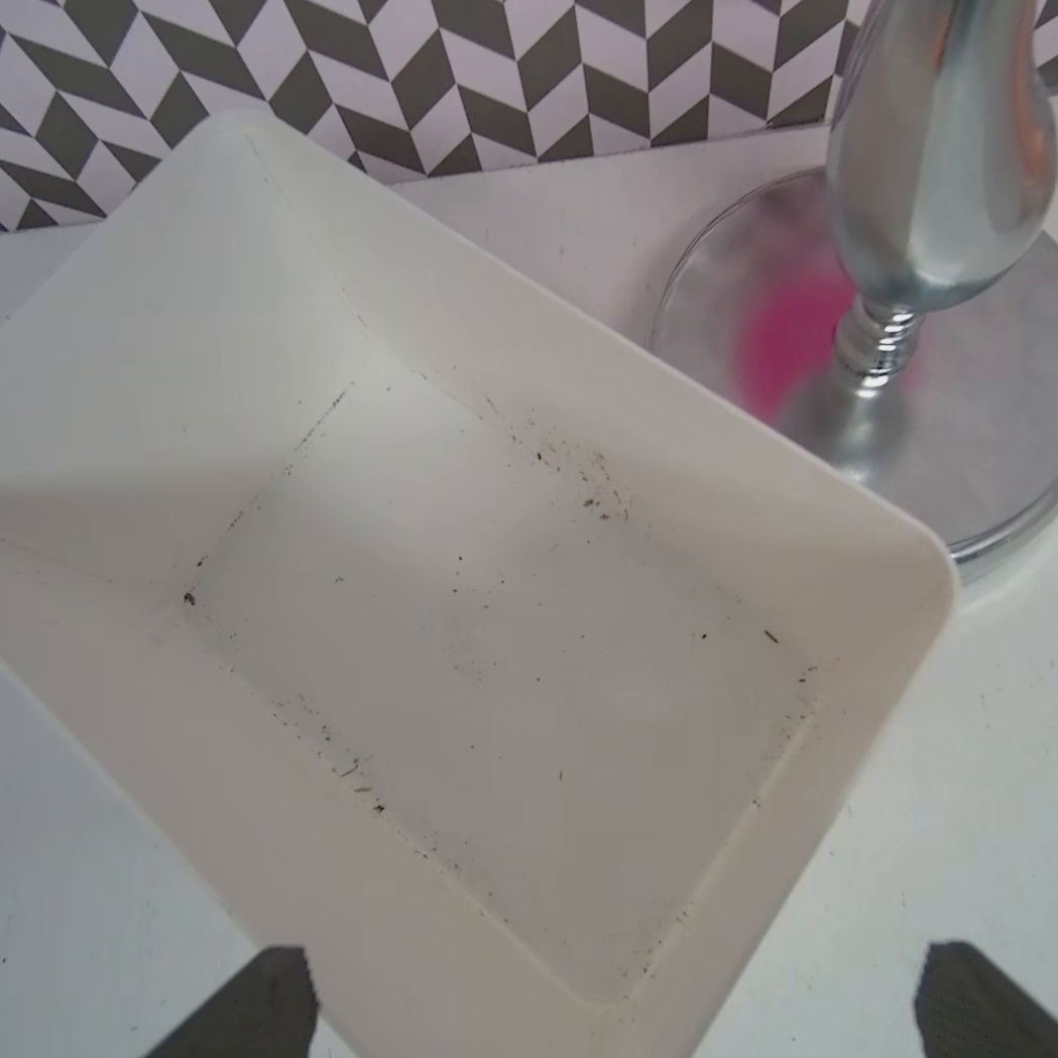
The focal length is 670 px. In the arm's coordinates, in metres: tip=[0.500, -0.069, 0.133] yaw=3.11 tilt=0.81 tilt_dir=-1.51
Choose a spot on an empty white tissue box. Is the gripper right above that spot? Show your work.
Empty white tissue box: pixel (395, 580)
Where the gripper would land: (626, 893)
Offset right in the picture: about -0.081 m
Offset up in the picture: about 0.097 m
Picture right, in the arm's axes = (cos(yaw), sin(yaw)) = (cos(3.11), sin(3.11)) = (-1.000, 0.032)
Picture up, in the arm's axes = (-sin(yaw), cos(yaw)) = (-0.032, -1.000)
Move = offset right * picture right + offset up * picture up = -0.081 * (-1.000, 0.032) + 0.097 * (-0.032, -1.000) = (0.078, -0.100) m
Goal = tip + move = (0.500, -0.069) + (0.078, -0.100) = (0.578, -0.169) m
Distance to move = sqrt(0.078^2 + (-0.100)^2) = 0.127 m
Lined up (within 0.02 m)? 0.127 >= 0.02, so no
